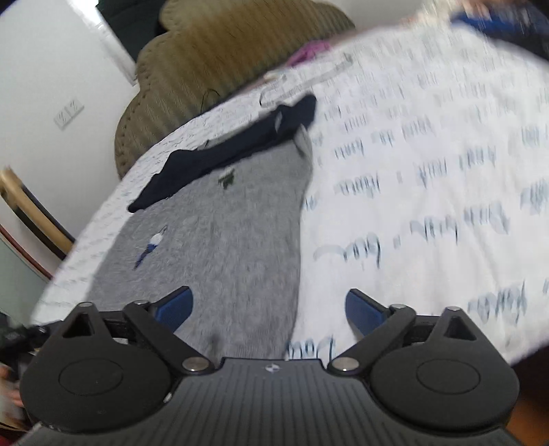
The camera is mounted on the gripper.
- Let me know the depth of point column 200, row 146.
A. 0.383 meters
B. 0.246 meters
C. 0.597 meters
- C
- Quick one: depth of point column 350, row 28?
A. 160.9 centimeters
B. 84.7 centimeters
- A
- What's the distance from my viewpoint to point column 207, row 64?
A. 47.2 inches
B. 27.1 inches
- A
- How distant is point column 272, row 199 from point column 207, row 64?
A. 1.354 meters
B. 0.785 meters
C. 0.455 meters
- A
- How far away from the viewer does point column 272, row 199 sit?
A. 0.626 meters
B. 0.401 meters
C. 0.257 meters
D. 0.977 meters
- C
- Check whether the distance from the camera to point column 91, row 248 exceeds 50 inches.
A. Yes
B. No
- B
